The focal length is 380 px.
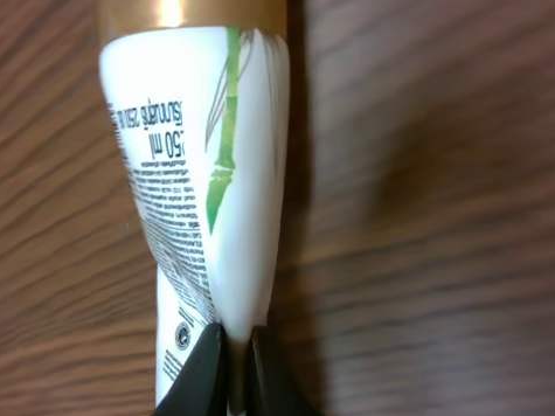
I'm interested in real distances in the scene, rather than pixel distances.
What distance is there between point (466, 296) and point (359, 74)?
0.247ft

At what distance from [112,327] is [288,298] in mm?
78

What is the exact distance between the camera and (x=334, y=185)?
0.403ft

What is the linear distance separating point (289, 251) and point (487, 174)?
0.207ft

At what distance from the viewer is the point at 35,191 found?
14.6 cm

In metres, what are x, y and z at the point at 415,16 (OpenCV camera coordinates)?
(0.037, -0.053, 0.108)

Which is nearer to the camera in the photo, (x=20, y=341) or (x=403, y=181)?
(x=403, y=181)

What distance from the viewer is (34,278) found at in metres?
0.158

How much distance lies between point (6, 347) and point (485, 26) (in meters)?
0.230

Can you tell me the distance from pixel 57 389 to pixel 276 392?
16.1cm

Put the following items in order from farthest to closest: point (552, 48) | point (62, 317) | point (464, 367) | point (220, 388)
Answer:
point (62, 317) > point (464, 367) > point (552, 48) > point (220, 388)

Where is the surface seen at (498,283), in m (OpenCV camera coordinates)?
(0.066, 0.023, 0.121)

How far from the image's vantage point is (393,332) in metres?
0.131

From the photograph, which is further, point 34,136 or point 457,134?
point 34,136

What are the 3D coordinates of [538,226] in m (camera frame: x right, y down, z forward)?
(0.073, 0.005, 0.115)

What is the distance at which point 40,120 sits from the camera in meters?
0.138

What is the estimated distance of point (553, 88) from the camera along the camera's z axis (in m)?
0.106

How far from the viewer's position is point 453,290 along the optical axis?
0.124m

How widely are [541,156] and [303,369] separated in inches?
3.98

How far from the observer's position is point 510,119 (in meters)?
0.110

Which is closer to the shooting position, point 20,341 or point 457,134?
point 457,134

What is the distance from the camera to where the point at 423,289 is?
0.411ft

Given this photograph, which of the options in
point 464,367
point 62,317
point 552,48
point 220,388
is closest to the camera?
point 220,388
